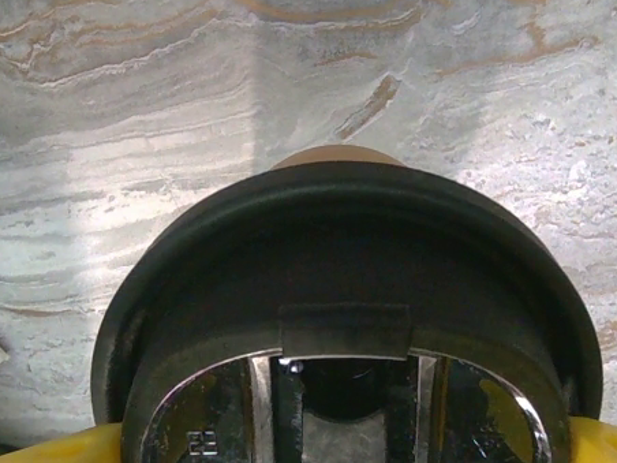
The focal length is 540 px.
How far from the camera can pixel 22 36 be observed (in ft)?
0.527

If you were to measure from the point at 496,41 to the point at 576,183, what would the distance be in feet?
0.174

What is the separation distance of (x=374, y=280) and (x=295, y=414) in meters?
0.023

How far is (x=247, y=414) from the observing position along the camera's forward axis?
0.076 m

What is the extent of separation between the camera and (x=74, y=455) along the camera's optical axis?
0.078 meters

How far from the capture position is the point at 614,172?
0.168 m

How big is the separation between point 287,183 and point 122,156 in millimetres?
111

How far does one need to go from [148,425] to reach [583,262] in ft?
0.515

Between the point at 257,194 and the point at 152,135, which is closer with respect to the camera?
the point at 257,194

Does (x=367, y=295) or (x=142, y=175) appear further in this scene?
(x=142, y=175)

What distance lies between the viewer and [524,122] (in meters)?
0.163

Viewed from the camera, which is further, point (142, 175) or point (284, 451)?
point (142, 175)

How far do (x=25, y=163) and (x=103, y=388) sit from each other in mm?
113

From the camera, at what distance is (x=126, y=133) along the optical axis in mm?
170

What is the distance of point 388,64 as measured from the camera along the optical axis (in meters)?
0.159

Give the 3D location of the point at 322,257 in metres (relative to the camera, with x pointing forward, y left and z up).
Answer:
(0.074, -0.002, -0.004)

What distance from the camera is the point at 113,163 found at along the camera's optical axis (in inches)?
6.82

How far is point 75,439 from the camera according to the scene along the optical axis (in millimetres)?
84

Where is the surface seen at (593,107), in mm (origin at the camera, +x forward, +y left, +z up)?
(161, -87, 38)

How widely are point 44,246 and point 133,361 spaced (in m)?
0.116

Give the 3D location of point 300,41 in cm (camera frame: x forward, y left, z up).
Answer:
(15.8, 0.2, 5.5)
